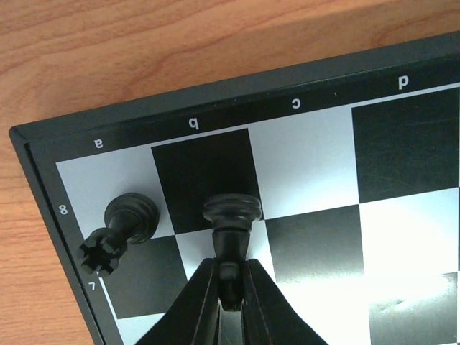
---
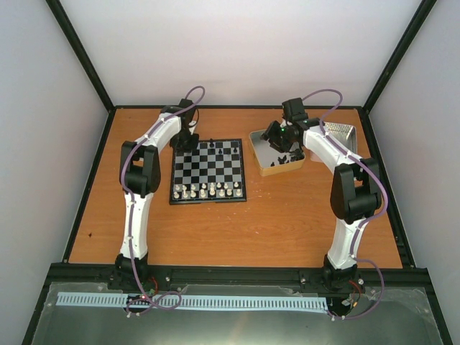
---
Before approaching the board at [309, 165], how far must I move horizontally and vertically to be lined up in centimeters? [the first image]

2.4 cm right, 3.6 cm up

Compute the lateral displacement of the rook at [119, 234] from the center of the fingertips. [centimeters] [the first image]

3.0 cm left

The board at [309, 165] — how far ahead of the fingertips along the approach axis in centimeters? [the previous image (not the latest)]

1.1 cm

